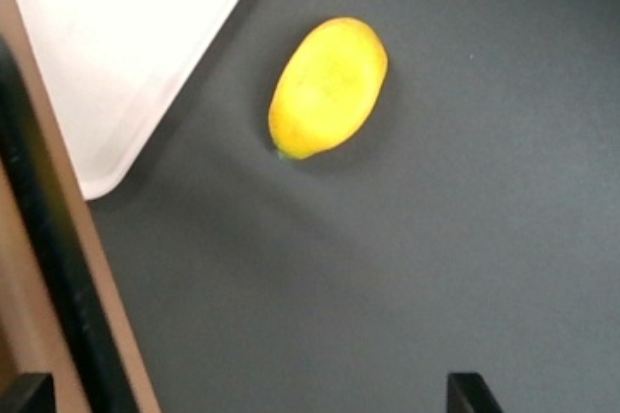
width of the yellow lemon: 52 millimeters
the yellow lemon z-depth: 360 millimeters
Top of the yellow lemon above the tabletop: 42 millimeters
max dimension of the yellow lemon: 85 millimeters
